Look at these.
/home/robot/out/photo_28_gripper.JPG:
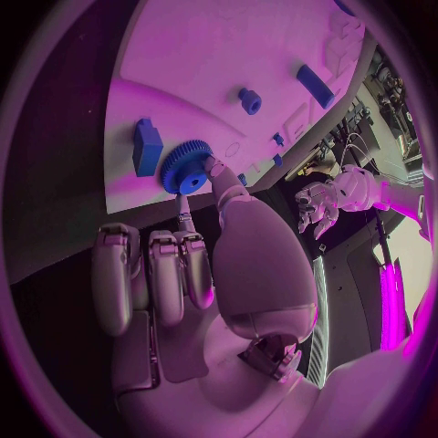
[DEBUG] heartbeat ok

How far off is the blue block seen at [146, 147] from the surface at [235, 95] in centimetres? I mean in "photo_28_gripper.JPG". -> 6.8 centimeters
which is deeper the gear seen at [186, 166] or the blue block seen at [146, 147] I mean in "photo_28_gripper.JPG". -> the gear
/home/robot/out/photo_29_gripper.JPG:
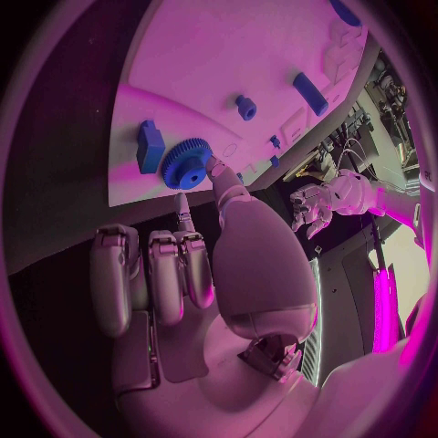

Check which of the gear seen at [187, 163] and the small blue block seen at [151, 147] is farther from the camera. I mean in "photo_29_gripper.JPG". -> the gear
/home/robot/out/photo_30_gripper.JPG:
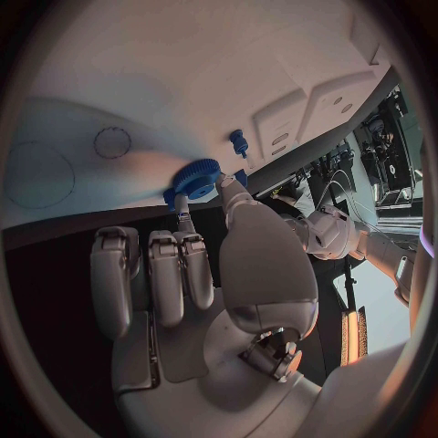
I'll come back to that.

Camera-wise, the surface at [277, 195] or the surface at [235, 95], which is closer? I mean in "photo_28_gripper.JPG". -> the surface at [235, 95]
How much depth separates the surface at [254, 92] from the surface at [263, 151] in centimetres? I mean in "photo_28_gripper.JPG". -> 15.0 centimeters
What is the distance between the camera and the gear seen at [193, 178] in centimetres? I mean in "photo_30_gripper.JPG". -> 12.8 centimeters
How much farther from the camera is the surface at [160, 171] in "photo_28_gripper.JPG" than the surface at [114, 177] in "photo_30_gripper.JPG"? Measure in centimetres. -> 3.5 centimeters
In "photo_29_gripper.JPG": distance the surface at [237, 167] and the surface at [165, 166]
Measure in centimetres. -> 14.9 centimeters
